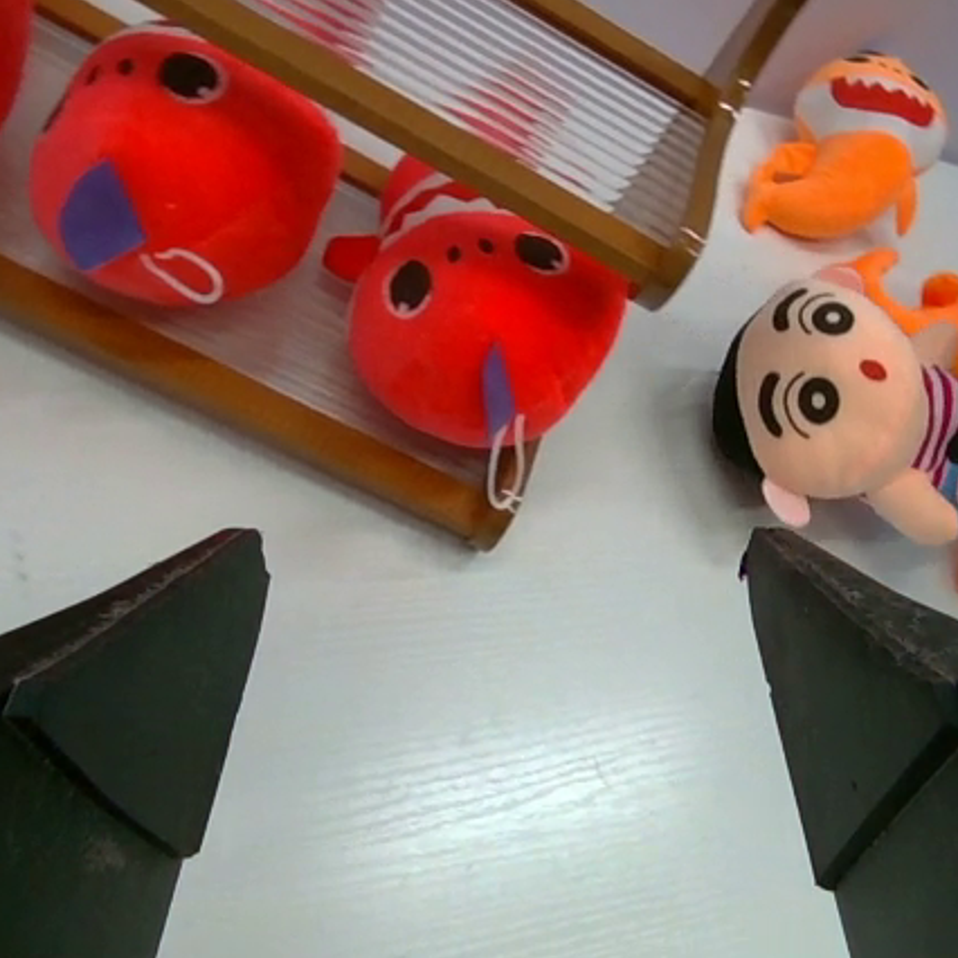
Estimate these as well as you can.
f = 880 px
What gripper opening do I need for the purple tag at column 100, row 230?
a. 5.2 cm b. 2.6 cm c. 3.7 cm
b
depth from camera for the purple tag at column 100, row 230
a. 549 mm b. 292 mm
b
